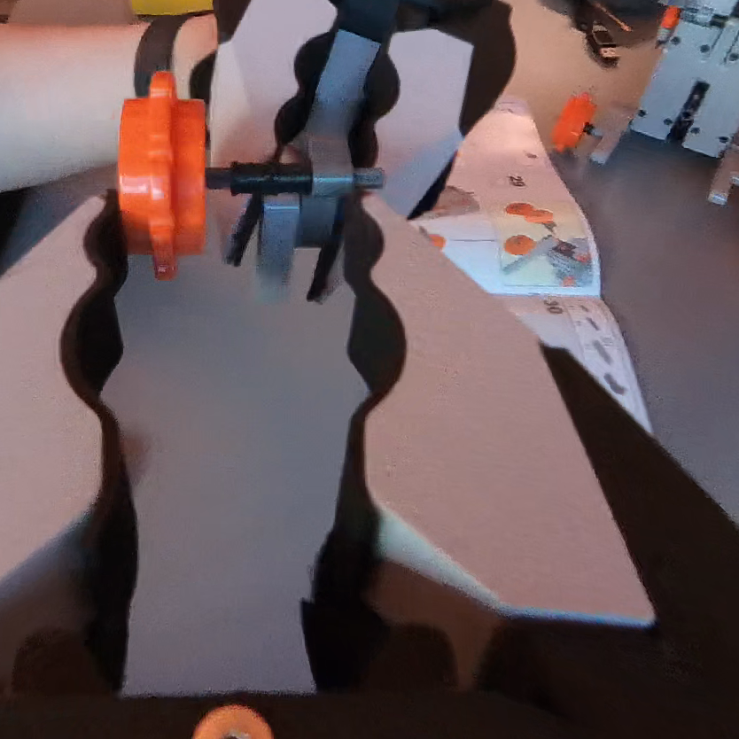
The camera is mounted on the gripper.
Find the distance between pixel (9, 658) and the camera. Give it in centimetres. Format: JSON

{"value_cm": 6.6}

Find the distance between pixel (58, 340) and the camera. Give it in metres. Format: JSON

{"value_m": 0.089}

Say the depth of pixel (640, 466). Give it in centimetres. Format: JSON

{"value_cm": 8.5}

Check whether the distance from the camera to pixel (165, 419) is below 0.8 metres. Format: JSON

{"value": true}

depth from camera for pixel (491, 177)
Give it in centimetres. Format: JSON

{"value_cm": 44.6}

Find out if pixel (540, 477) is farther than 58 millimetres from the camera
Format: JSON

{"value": true}

